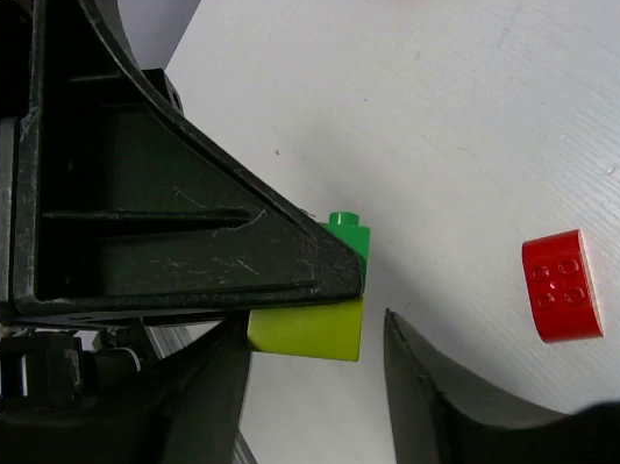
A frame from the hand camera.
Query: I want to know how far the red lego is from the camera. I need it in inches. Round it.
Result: Its depth is about 10 in.
